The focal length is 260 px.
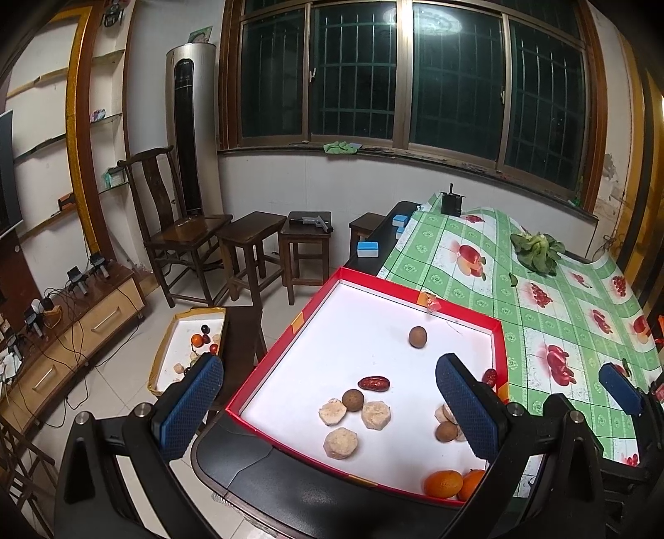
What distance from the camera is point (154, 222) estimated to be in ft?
4.061

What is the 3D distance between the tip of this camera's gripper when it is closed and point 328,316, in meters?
0.196

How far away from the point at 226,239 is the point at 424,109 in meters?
1.357

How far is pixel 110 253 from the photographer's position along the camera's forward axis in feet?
3.926

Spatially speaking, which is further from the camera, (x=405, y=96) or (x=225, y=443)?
(x=405, y=96)

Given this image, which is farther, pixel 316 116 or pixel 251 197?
pixel 251 197

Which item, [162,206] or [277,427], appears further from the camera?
[162,206]

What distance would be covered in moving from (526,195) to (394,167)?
0.792 meters

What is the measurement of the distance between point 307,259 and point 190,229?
781mm

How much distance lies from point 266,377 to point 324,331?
9.3 centimetres

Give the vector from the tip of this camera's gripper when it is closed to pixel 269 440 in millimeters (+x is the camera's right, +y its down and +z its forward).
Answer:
(-51, 102, 53)

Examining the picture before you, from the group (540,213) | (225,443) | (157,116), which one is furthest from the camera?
(157,116)

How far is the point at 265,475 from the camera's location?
0.167m

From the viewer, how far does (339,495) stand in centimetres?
15.6

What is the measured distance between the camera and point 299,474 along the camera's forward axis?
170mm

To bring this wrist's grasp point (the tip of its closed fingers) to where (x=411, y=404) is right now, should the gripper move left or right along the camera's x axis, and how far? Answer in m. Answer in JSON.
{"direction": "right", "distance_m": 0.084}

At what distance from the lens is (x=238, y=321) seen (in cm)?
72.2

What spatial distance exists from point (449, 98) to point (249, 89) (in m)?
1.390

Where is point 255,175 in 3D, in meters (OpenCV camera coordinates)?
(-0.521, -0.749, 1.655)

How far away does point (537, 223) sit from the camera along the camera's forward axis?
3.575 feet

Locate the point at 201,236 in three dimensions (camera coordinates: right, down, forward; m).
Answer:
(-0.679, -0.236, 1.232)

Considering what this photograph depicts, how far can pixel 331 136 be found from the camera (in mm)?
1495

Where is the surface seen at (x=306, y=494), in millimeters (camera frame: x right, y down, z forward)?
(-19, 177, 156)

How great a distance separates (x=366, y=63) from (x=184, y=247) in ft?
5.125

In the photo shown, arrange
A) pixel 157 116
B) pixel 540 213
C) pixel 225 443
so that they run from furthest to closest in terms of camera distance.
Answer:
pixel 157 116 → pixel 540 213 → pixel 225 443

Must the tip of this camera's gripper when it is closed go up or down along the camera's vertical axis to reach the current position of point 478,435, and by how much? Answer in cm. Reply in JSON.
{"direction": "down", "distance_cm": 1.7}

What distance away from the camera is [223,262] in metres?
1.377
